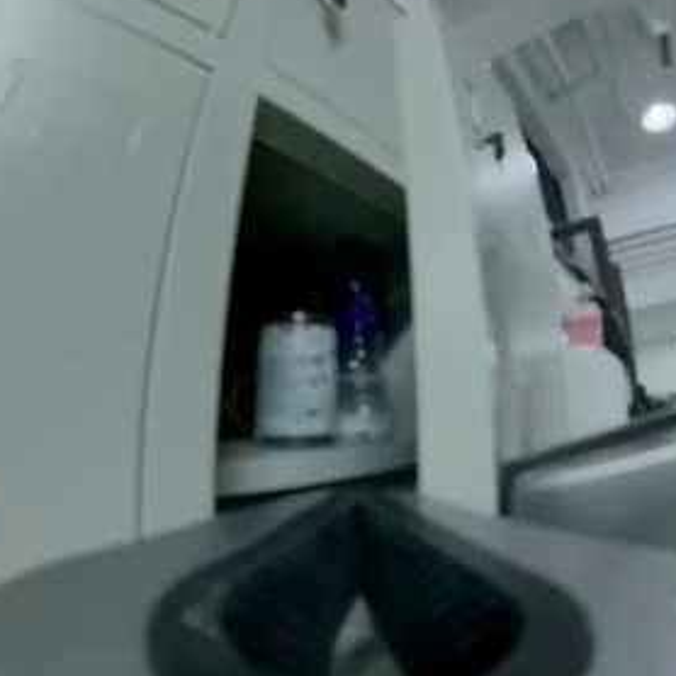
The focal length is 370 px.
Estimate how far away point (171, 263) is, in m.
0.14
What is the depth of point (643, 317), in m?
5.01
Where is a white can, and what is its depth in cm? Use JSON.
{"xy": [297, 348], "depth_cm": 30.1}
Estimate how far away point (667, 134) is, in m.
4.64
